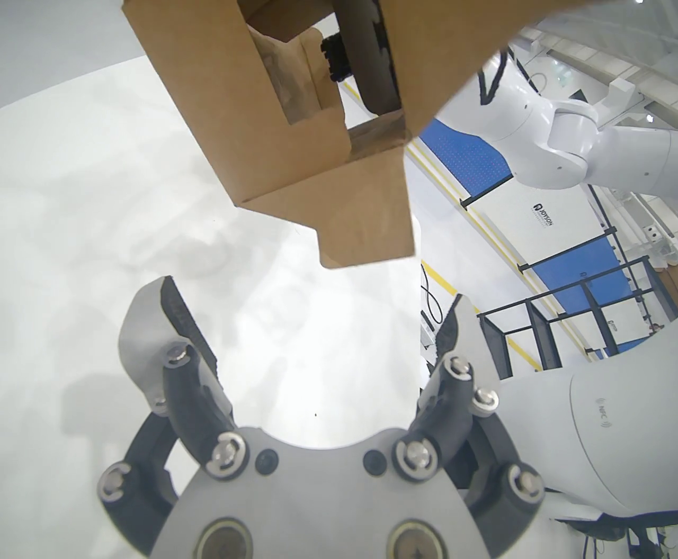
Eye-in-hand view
What depth would a depth sensor at the camera report for pixel [94, 511]? (in cm) Number only.

14.3

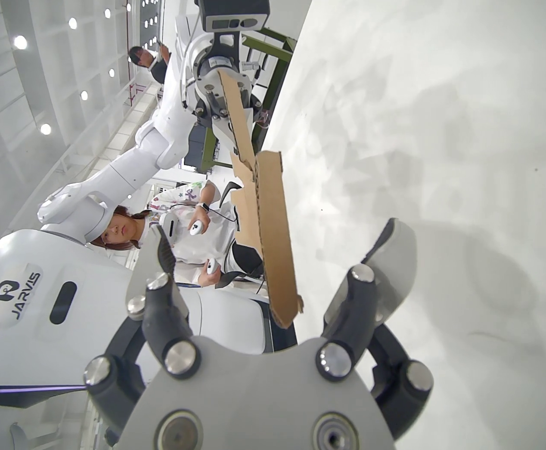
What depth would a depth sensor at the camera report for pixel [109, 211]? (in cm) Number only.

49.6

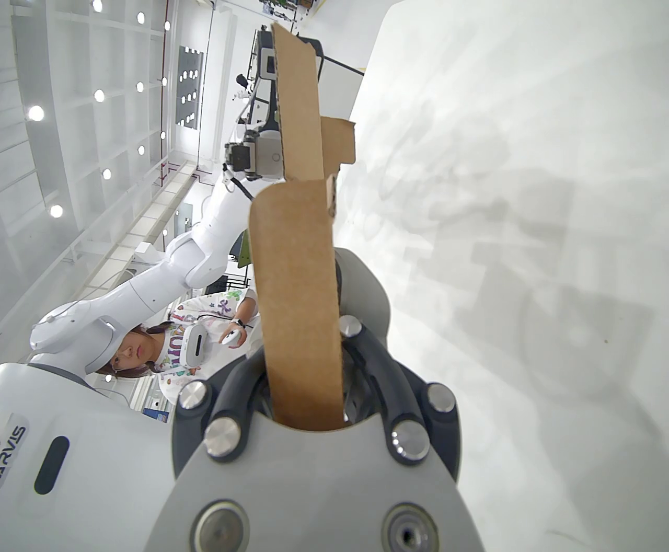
What depth would a depth sensor at the camera report for pixel [420, 94]? (in cm) Number only.

30.8

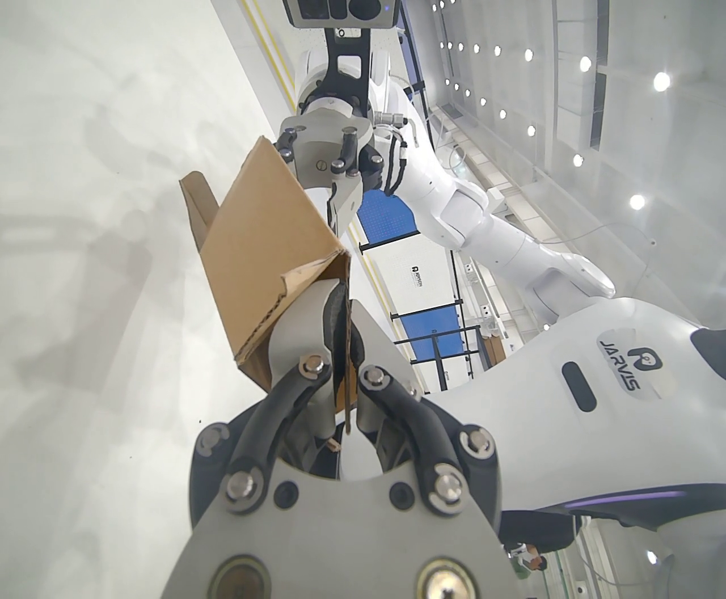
What depth would a depth sensor at the camera report for pixel [185, 377]? (in cm) Number only.

25.9

